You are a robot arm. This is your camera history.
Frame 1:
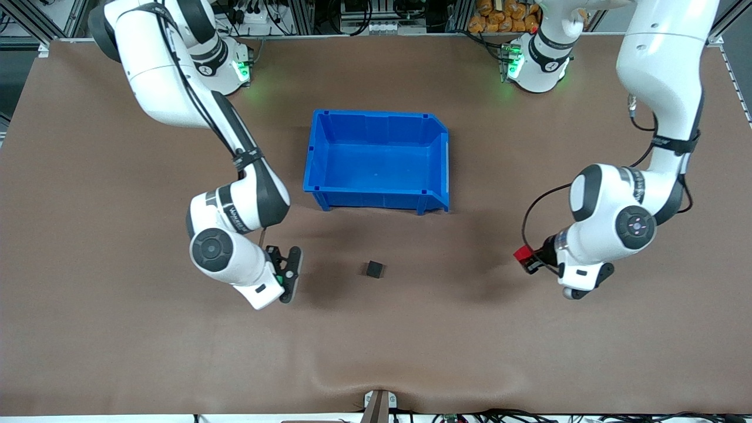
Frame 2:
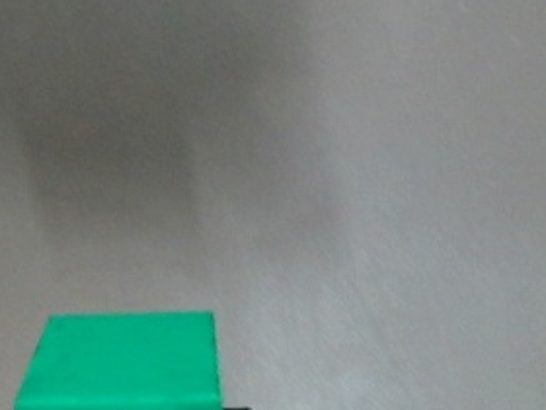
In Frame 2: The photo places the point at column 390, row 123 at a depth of 0.243 m.
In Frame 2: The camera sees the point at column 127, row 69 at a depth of 0.234 m.
